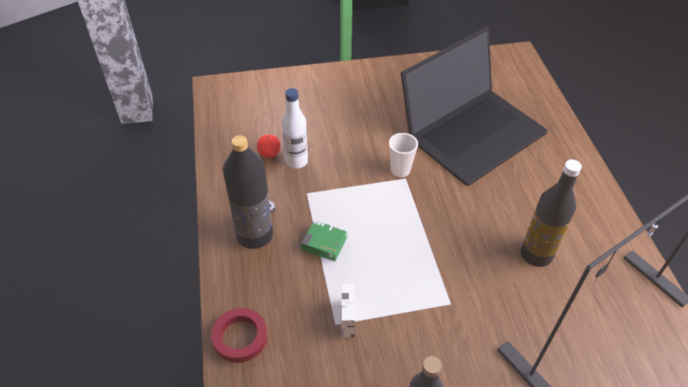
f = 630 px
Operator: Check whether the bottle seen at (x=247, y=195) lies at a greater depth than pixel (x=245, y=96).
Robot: Nope
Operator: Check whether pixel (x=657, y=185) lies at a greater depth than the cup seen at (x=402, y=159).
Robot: Yep
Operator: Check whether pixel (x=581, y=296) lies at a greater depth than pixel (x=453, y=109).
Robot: Nope
